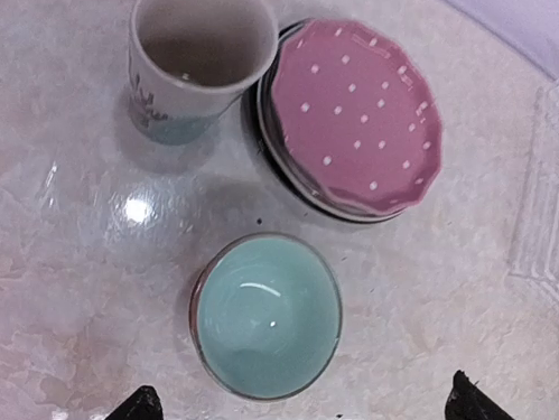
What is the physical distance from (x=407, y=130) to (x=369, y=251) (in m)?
0.130

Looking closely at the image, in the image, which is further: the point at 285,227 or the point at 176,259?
the point at 285,227

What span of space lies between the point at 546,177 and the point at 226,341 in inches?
23.07

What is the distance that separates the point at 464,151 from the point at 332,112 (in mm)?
242

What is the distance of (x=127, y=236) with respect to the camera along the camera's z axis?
1.021 feet

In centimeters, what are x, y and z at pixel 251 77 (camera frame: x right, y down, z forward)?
(-1.7, -7.6, 22.1)

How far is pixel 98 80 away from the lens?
317 mm

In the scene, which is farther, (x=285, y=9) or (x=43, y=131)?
(x=285, y=9)

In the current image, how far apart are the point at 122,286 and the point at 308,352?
0.522 feet

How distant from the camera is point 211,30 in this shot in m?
0.265

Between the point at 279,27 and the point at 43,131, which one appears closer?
the point at 43,131

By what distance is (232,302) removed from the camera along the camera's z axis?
1.027 feet

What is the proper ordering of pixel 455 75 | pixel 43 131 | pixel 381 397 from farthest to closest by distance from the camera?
pixel 455 75, pixel 381 397, pixel 43 131

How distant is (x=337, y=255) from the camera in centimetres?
38.5

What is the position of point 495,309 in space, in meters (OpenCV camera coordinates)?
(0.292, 0.136, 0.471)

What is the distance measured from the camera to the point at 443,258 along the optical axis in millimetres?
441

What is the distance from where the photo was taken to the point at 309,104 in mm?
336

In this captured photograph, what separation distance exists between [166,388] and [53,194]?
187 mm

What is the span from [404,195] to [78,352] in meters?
0.321

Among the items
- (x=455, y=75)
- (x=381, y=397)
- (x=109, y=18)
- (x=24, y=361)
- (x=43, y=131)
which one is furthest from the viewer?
(x=455, y=75)

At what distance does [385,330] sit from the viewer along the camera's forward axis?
0.395 m

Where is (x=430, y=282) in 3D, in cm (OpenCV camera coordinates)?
(17.3, 8.4, 42.8)

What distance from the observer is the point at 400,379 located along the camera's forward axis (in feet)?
1.294
